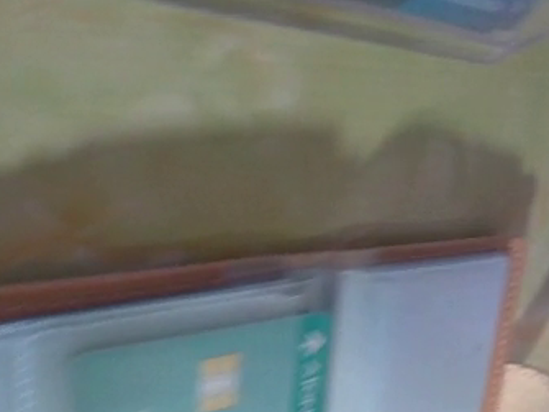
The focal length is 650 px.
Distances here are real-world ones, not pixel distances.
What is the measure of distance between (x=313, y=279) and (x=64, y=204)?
0.159ft

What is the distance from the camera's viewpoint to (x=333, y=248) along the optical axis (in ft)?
0.467

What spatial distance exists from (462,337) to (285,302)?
64 millimetres

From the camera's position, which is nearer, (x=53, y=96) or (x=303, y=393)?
(x=53, y=96)

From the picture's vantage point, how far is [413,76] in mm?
148

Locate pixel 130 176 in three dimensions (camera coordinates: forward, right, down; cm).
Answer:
(11.1, -2.4, -0.5)

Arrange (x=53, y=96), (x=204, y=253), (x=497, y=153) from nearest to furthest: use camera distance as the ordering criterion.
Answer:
(x=53, y=96), (x=204, y=253), (x=497, y=153)

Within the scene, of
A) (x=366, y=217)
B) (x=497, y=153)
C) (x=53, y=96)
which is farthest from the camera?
(x=497, y=153)

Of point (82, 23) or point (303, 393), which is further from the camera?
point (303, 393)

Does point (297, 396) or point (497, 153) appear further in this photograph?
point (497, 153)

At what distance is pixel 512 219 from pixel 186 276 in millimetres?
108

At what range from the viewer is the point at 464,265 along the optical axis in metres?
0.156

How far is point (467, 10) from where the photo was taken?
0.138 m

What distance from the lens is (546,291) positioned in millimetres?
205

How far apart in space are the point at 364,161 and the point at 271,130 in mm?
27

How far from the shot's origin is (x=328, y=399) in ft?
0.435

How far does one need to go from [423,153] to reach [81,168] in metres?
0.084

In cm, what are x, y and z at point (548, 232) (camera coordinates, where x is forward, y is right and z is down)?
(19.8, 8.5, 0.8)

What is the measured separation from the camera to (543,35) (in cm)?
15.9

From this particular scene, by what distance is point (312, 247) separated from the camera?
139mm

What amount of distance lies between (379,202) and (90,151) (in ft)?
0.228

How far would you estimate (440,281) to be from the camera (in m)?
0.150

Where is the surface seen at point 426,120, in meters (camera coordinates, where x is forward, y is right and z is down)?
(0.154, 0.036, -0.020)
